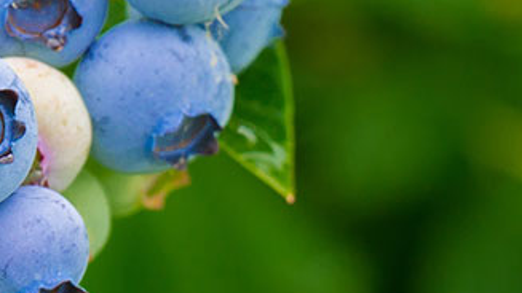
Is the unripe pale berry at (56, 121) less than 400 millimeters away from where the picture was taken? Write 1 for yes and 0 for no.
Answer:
1
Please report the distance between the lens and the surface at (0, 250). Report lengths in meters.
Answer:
0.181 meters
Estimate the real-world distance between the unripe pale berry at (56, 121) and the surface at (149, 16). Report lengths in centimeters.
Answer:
1.7 centimeters
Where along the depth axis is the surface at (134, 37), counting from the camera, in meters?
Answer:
0.198 meters
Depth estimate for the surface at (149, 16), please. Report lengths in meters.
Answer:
0.199 meters
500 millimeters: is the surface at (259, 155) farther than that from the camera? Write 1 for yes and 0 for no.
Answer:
0
